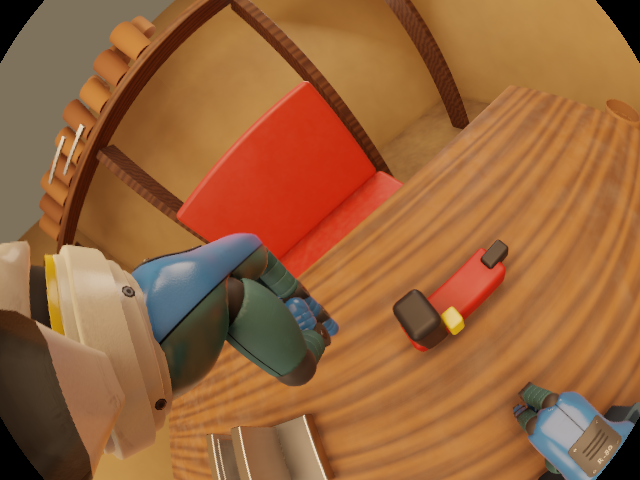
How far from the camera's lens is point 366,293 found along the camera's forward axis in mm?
352

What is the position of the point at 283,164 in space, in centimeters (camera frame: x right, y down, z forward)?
(-14.8, -30.6, 84.8)

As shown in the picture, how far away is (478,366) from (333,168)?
88.1cm

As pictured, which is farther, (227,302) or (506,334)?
(506,334)

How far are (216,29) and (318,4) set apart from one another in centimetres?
86.3

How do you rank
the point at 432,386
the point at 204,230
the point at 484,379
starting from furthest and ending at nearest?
the point at 204,230 → the point at 432,386 → the point at 484,379

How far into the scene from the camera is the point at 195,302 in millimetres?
57

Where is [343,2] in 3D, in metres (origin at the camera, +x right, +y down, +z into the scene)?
(0.204, -2.065, 1.100)

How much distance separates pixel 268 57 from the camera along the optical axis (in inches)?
50.77

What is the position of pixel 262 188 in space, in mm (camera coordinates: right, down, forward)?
(-239, -214, 876)

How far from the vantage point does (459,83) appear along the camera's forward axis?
1.493 meters

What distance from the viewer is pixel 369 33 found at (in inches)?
52.30

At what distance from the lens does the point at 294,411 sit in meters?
0.293

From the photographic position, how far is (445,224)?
0.322 metres

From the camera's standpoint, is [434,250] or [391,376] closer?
[391,376]

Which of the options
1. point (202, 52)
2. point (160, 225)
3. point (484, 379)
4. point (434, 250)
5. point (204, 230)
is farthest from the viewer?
point (160, 225)

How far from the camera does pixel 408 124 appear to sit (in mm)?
1952

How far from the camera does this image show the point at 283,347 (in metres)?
0.082

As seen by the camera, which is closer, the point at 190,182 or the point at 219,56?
the point at 219,56

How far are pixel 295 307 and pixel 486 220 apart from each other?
31.7cm

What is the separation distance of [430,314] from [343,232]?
2.447ft

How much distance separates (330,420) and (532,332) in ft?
0.983

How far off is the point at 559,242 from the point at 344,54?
2.033 metres
